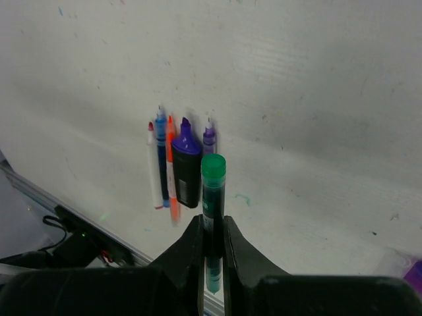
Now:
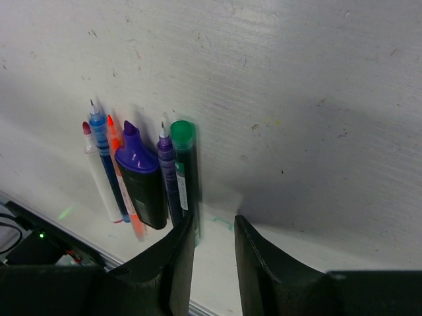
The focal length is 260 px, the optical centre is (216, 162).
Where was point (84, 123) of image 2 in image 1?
[150, 123]
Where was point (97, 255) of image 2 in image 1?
[130, 253]
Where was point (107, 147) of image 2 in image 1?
[164, 139]
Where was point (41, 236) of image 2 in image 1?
[83, 235]
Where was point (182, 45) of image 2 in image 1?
[222, 69]
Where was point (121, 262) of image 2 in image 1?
[150, 259]
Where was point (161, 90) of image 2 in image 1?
[206, 97]
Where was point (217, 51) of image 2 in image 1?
[242, 71]
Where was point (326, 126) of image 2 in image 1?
[304, 113]
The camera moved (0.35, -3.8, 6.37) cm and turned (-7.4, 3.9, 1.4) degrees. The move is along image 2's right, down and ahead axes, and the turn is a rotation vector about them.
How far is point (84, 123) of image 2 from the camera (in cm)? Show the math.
Same point in image 1: (150, 123)
Lens distortion: small
Corrected for the turn = (150, 123) rotated by (7.4, -3.9, -1.4) degrees = (127, 89)
Disparity in x = 127 - 84 = 43 px
Pixels from centre = 127 - 216 = -89 px
Depth = (focal length * move right - pixels from centre * move ahead) / disparity = (260 * 0.35 - (-89) * 6.37) / 43 = (91 - (-566.93)) / 43 = 657.93 / 43 = 15.3 cm
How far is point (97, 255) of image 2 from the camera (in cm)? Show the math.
Same point in image 1: (130, 253)
Lens distortion: small
Corrected for the turn = (130, 253) rotated by (7.4, -3.9, -1.4) degrees = (115, 221)
Disparity in y = 221 - 255 = -34 px
Pixels from centre = 221 - 162 = 59 px
Depth = (focal length * move down - pixels from centre * move ahead) / disparity = (260 * (-3.8) - 59 * 6.37) / (-34) = (-988 - 375.83) / (-34) = -1363.83 / (-34) = 40.1 cm
